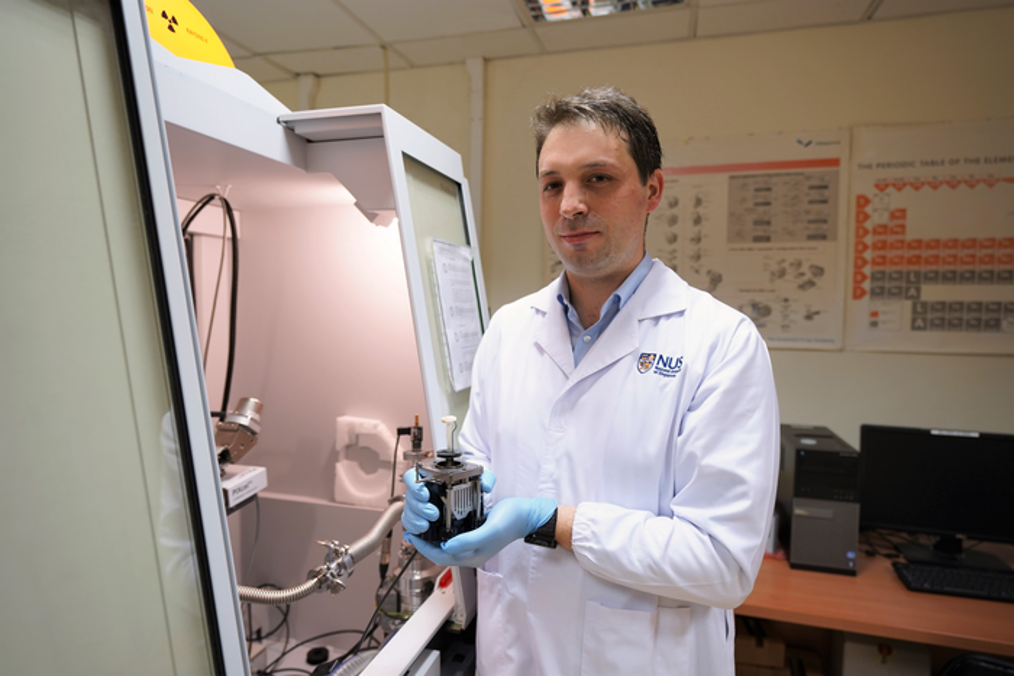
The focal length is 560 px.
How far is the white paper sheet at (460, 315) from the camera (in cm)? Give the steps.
Endpoints: (446, 241), (468, 388)
Physical span ≈ 37.3 cm
Apparent span = √((468 - 446)² + (388 - 241)²) = 149 px
Depth = focal length × physical span / apparent span = 560 × 37.3 / 149 = 140.2 cm
